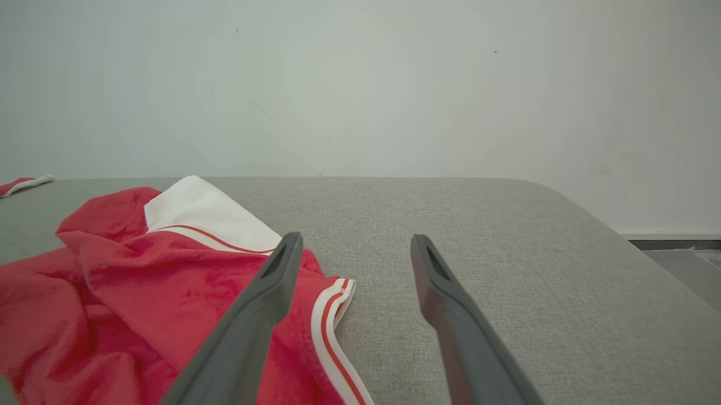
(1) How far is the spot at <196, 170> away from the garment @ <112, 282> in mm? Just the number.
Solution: 628
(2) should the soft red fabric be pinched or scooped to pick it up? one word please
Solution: pinched
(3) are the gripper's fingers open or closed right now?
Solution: they're open
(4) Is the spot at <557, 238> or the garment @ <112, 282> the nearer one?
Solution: garment @ <112, 282>
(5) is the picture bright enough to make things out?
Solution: yes, it's well lit
